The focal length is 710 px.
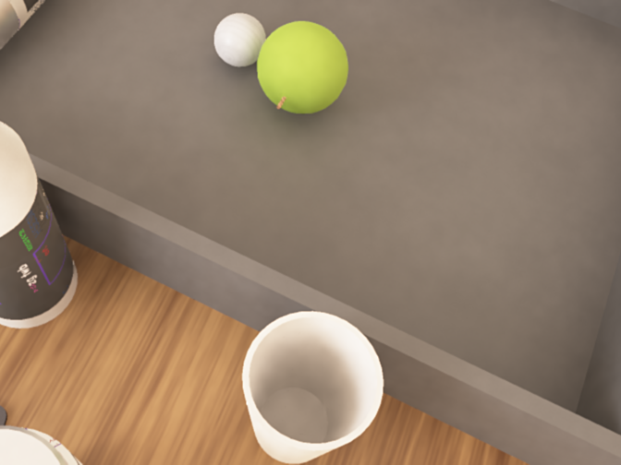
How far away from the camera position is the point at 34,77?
0.53 metres

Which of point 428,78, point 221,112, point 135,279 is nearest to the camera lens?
point 135,279

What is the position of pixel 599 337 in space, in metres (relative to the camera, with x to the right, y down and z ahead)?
(0.192, 0.070, 0.483)

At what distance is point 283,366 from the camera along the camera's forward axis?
0.41 m

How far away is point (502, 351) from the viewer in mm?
475

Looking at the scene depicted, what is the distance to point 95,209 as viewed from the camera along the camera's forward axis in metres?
0.41

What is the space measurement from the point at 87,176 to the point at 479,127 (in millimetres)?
298

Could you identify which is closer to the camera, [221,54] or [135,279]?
[135,279]

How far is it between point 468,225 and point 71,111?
0.997 feet

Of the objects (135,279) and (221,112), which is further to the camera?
(221,112)

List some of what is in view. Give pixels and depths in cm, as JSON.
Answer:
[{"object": "ball", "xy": [239, 40], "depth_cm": 52.6}, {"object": "cup", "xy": [310, 386], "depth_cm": 43.8}]

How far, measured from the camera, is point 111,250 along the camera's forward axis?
0.46 m

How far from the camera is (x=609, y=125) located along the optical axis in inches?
22.60

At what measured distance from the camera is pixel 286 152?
1.728 ft

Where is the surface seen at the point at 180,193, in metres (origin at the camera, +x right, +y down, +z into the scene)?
(-0.092, -0.028, 0.500)

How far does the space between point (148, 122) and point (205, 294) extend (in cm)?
15.2

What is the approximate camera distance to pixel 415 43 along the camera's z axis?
0.59 meters

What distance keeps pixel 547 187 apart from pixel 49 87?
382mm
